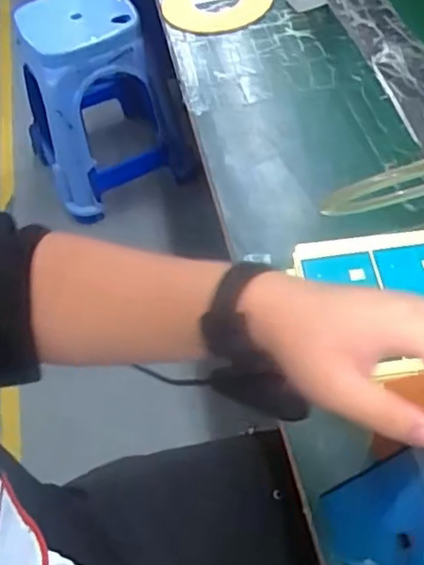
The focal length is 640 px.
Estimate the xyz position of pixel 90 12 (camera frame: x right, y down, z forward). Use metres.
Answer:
(-0.317, -0.706, 1.651)

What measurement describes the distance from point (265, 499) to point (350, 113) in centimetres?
50.3

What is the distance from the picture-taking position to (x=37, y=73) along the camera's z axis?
5.452 ft

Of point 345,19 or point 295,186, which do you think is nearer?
point 295,186

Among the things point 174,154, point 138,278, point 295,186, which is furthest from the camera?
point 174,154

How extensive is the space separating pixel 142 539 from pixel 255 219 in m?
0.371

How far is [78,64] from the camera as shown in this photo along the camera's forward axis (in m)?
1.602

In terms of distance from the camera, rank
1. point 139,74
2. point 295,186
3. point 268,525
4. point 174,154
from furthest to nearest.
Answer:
point 174,154, point 139,74, point 295,186, point 268,525

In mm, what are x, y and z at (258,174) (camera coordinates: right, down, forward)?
(57, -133, 783)

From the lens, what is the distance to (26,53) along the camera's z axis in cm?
168.3

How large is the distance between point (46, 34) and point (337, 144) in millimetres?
1159

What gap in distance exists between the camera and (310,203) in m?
0.736

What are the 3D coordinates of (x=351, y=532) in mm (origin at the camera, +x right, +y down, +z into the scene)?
(106, 189, 493)

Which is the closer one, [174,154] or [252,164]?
[252,164]

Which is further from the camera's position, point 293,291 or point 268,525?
point 268,525

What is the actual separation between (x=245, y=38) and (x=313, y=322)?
748 mm

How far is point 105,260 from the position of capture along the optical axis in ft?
1.550

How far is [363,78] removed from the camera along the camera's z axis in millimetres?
880

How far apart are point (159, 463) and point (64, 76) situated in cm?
120.8

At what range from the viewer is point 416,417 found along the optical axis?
339mm

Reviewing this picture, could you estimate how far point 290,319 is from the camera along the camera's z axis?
376 millimetres

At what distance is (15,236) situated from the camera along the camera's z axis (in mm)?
503

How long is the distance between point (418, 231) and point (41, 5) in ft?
4.675
